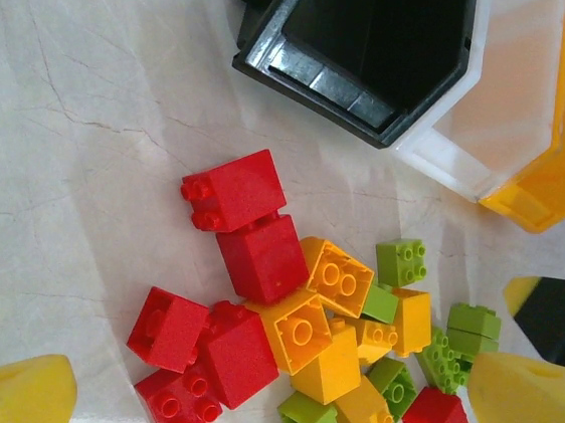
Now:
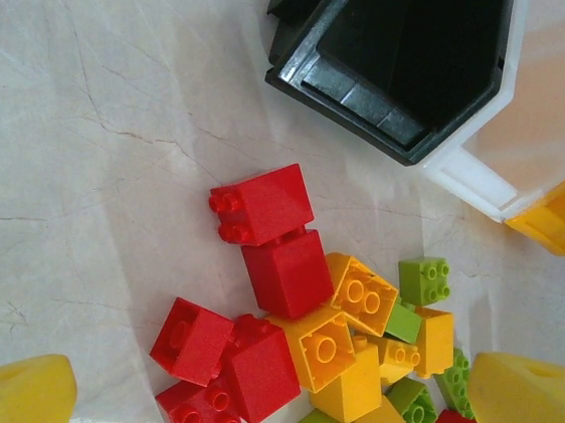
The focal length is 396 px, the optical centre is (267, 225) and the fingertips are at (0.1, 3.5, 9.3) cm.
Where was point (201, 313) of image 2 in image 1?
[175, 301]
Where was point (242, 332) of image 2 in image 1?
[218, 318]
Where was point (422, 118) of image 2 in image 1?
[393, 100]
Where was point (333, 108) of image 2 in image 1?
[302, 92]
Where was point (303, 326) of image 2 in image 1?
[278, 310]
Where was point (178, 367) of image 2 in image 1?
[153, 355]
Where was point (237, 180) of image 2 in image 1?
[209, 167]
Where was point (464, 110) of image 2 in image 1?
[433, 91]
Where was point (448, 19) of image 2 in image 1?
[417, 1]
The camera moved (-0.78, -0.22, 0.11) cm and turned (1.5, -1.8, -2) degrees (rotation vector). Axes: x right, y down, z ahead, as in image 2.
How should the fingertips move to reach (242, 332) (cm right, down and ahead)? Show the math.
In image 1: (218, 318)
Lens distortion: small, but the shift is too small to rely on once the turn is undone
Depth by eye ≈ 20.1 cm
Right of the camera = (x - centre x) * depth / focal length = (242 - 267) * 20.1 / 396 = -1.3 cm
Down from the camera = (y - centre y) * depth / focal length = (332 - 225) * 20.1 / 396 = 5.4 cm
Offset = (right, down, depth) - fingertips = (-1.3, 5.4, 20.1) - (0.1, 3.5, 9.3) = (-1.4, 1.9, 10.8) cm
Between the fingers? no
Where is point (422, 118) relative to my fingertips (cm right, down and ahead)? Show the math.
In image 1: (393, 100)
Lens distortion: small, but the shift is too small to rely on once the turn is undone
Depth by eye ≈ 24.9 cm
Right of the camera = (x - centre x) * depth / focal length = (422 - 267) * 24.9 / 396 = 9.7 cm
Down from the camera = (y - centre y) * depth / focal length = (118 - 225) * 24.9 / 396 = -6.7 cm
Offset = (right, down, depth) - fingertips = (9.7, -6.7, 24.9) - (0.1, 3.5, 9.3) = (9.6, -10.2, 15.6) cm
Between the fingers? no
